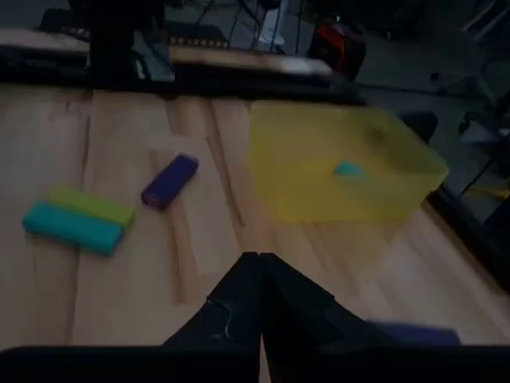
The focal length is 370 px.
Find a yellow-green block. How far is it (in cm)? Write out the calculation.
Pixel: (65, 198)
Endpoints: (49, 192), (130, 219)
Span in pixels = sqrt((130 - 49)^2 + (219 - 192)^2) = 85 px
True span ≈ 7.5 cm
Depth = focal length * true span / span in pixels = 370 * 7.5 / 85 = 32.6 cm
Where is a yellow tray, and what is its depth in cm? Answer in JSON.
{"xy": [345, 166], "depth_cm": 42.6}
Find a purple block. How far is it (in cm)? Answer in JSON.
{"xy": [160, 192], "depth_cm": 34.4}
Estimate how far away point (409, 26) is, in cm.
389.7
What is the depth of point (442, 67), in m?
3.53
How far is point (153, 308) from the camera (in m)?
0.27
